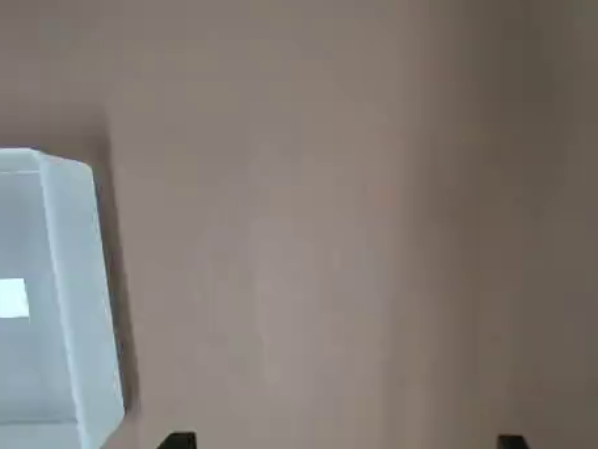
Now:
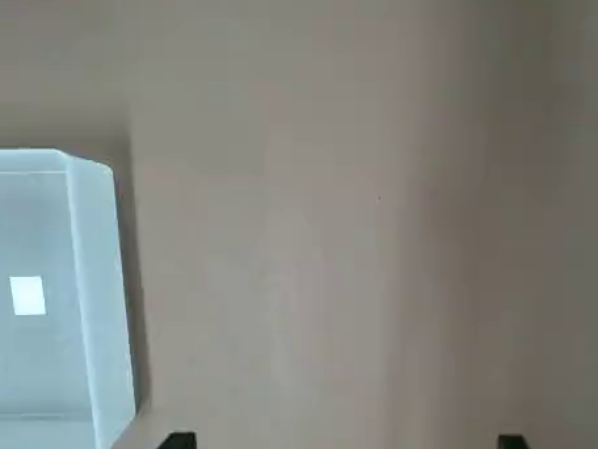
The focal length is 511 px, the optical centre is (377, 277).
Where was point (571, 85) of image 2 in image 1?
[557, 71]
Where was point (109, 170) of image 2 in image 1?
[89, 169]
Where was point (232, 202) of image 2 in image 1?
[215, 199]
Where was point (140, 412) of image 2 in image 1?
[129, 413]
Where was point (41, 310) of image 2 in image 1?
[24, 312]
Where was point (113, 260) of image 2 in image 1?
[95, 260]
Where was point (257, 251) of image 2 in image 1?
[241, 248]
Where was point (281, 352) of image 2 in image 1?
[268, 350]
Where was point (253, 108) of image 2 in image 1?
[233, 102]
